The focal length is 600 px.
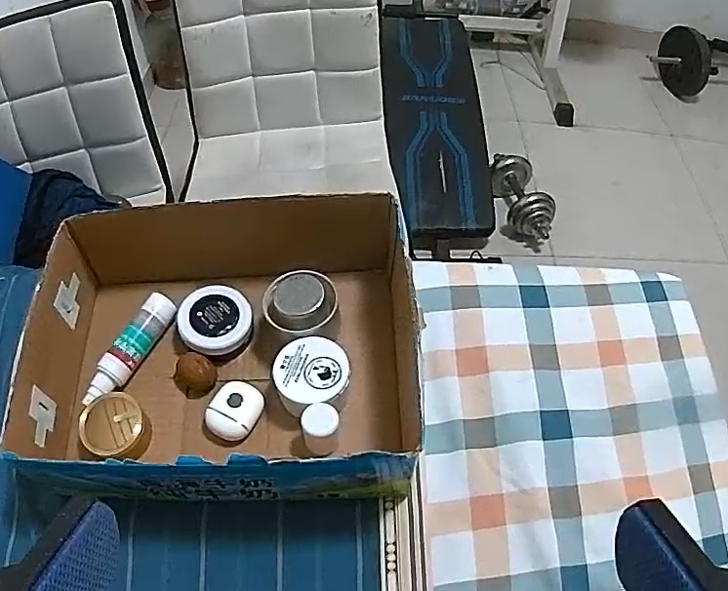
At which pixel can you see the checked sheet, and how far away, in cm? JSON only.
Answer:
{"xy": [565, 411], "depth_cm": 53.4}

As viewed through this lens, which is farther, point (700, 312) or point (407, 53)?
point (407, 53)

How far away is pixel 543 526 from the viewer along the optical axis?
472 millimetres

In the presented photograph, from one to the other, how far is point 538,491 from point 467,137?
1.296m

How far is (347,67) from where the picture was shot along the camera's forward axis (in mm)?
1148

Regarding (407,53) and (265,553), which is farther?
(407,53)

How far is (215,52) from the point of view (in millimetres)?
1084

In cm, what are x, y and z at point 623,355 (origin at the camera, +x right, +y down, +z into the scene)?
(26.3, 5.9, 56.9)

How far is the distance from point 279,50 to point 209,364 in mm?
780

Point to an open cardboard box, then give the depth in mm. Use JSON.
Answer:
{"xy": [58, 294], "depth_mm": 531}

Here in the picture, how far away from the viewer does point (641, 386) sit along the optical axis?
1.800 feet

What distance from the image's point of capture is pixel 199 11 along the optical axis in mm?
1017

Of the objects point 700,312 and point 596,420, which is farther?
point 700,312

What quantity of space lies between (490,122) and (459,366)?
4.987 feet

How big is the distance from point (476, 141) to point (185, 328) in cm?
125.1

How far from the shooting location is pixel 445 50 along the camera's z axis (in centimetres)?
180.0

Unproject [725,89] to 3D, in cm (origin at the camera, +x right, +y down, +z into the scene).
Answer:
(154.3, -90.9, 213.3)

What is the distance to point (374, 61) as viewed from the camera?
3.741 ft

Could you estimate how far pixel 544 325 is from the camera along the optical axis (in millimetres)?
589
